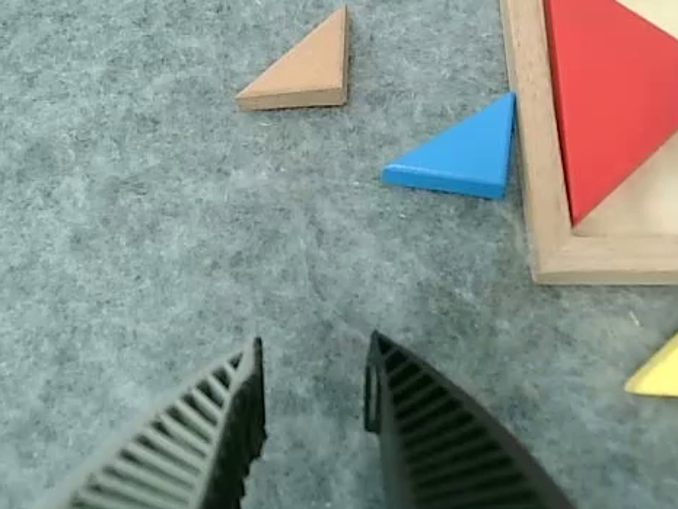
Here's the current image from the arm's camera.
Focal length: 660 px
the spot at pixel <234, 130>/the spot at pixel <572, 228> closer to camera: the spot at pixel <572, 228>
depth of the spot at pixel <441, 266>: 183 millimeters
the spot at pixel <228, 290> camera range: 185 millimeters
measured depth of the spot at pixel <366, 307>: 180 millimeters
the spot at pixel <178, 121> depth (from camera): 212 millimeters
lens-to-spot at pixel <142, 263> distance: 190 millimeters
